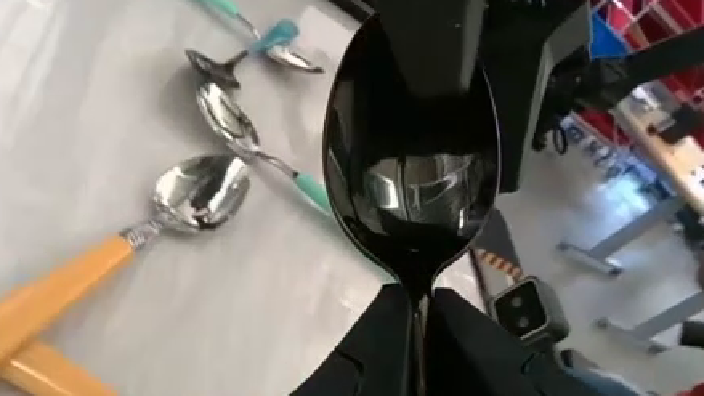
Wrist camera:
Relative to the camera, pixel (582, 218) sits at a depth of 148.0 inches.
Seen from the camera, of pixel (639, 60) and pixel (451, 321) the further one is pixel (639, 60).
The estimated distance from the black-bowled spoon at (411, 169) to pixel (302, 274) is 7.7 inches.
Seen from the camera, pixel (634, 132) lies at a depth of 118.3 inches.
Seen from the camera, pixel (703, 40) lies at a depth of 24.6 inches.
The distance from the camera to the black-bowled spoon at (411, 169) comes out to 4.7 inches.
